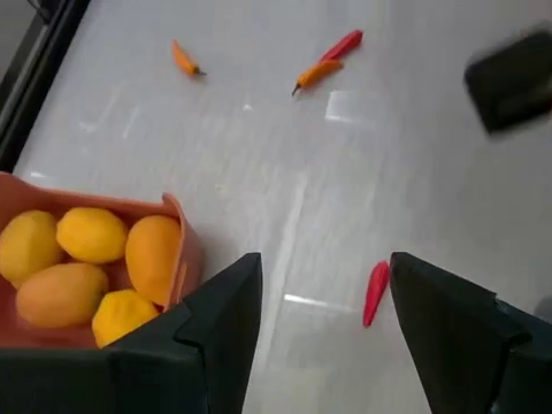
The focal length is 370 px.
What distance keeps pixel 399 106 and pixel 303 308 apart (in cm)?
21.7

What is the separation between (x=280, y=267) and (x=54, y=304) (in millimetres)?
184

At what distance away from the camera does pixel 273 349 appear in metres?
0.314

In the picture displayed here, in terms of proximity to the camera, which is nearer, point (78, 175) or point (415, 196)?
point (415, 196)

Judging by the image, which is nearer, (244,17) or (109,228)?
(109,228)

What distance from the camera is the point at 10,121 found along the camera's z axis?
422 millimetres

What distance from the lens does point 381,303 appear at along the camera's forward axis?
0.310 metres

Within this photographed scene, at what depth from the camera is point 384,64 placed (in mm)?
382

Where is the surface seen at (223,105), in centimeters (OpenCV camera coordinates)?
(-5.5, -10.8, 39.9)

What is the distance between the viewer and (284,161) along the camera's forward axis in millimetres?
366

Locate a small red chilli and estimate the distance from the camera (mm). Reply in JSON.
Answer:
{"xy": [376, 291], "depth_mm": 304}

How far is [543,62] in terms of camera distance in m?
0.149

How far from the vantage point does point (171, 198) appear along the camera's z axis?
0.286 meters

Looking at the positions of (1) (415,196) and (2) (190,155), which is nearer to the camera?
(1) (415,196)

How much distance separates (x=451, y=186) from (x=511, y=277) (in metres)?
0.091

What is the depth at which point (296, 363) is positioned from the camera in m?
0.307

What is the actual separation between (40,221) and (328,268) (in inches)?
10.26

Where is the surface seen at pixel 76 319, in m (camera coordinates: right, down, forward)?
(-0.162, 0.091, 0.307)
